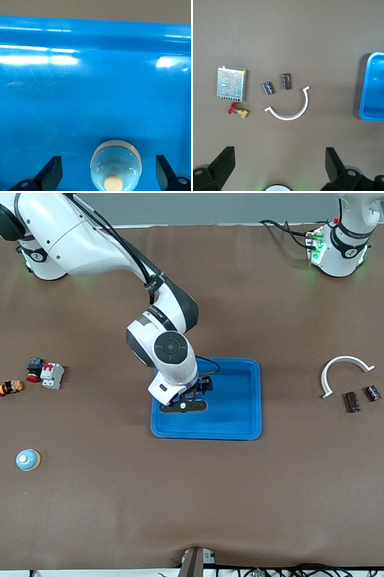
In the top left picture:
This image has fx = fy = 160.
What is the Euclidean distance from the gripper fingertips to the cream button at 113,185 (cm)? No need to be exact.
3 centimeters
